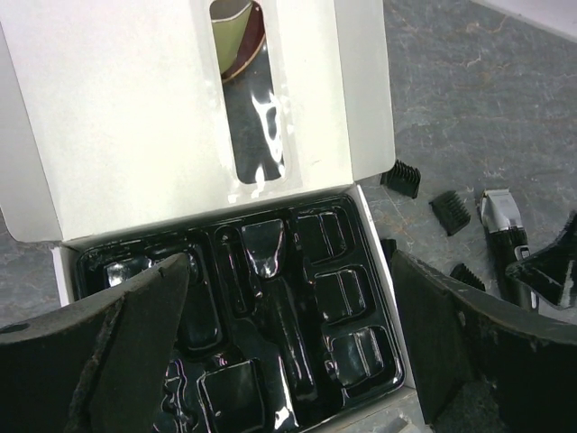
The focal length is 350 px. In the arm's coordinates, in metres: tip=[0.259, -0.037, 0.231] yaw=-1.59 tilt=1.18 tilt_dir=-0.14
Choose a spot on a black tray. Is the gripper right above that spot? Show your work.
Black tray: pixel (270, 334)
Where the gripper would land: (234, 292)
Gap right in the image ≈ 0.033 m
Gap up in the image ≈ -0.035 m
Image right, in the arm's axes = (cos(yaw), sin(yaw)) = (cos(-1.59), sin(-1.59)) = (-0.019, -1.000)
Image up, in the arm's axes = (-sin(yaw), cos(yaw)) = (1.000, -0.019)
Move = gap right × image right + gap up × image up = 0.033 × (-0.019, -1.000) + (-0.035) × (1.000, -0.019) = (-0.036, -0.032) m
New position = tip + move = (0.259, -0.037) + (-0.036, -0.032) = (0.223, -0.069) m
Distance to move = √((-0.036)² + (-0.032)²) = 0.048 m
Lined up (within 0.02 m)? 0.048 ≥ 0.02, so no
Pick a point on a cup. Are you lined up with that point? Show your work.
Cup: pixel (235, 36)
Where the gripper would land: (234, 292)
Gap right in the image ≈ -0.018 m
Gap up in the image ≈ 0.213 m
Image right, in the arm's axes = (cos(yaw), sin(yaw)) = (cos(-1.59), sin(-1.59)) = (-0.019, -1.000)
Image up, in the arm's axes = (-sin(yaw), cos(yaw)) = (1.000, -0.019)
Move = gap right × image right + gap up × image up = -0.018 × (-0.019, -1.000) + 0.213 × (1.000, -0.019) = (0.213, 0.014) m
New position = tip + move = (0.259, -0.037) + (0.213, 0.014) = (0.472, -0.023) m
Distance to move = √(0.213² + 0.014²) = 0.213 m
Lined up (within 0.02 m)? 0.213 ≥ 0.02, so no
